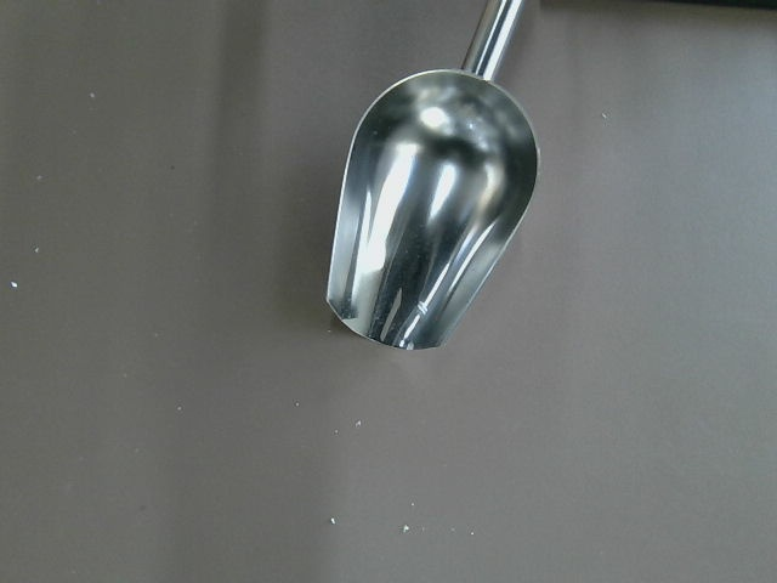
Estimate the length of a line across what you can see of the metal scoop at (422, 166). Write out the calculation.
Actual span ~ 9.9 cm
Edge pixels: (348, 150), (534, 190)
Span in the image = sqrt((534 - 348)**2 + (190 - 150)**2) = 190 px
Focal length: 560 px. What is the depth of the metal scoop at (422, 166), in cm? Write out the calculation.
Distance from the camera = focal length * actual span / span in the image = 560 * 9.9 / 190 = 29.2 cm
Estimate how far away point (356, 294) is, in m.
0.307
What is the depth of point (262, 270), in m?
0.326
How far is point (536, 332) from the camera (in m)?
0.325
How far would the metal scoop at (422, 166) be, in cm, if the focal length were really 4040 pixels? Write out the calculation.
Distance from the camera = focal length * actual span / span in the image = 4040 * 9.9 / 190 = 210.5 cm
